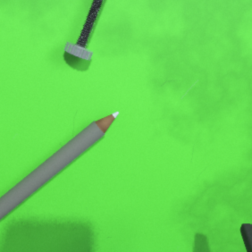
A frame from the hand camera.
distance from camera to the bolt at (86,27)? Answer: 14.6 centimetres
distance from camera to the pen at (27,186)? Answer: 16.2 centimetres
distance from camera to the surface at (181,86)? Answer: 16.9 centimetres
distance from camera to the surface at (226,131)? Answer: 18.1 centimetres
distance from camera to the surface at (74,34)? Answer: 15.3 centimetres
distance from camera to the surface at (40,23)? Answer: 14.9 centimetres
